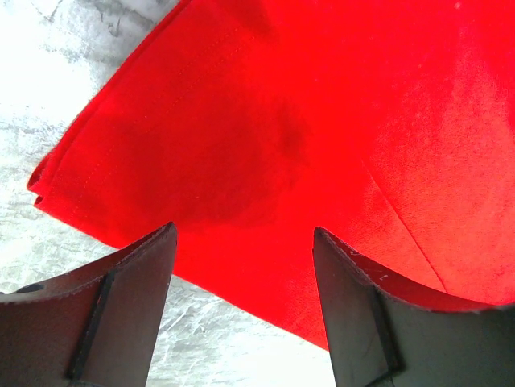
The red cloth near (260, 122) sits 2 inches from the gripper's fingertips.
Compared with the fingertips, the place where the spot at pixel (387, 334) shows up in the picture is lower.
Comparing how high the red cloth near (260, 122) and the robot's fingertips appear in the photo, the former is higher.
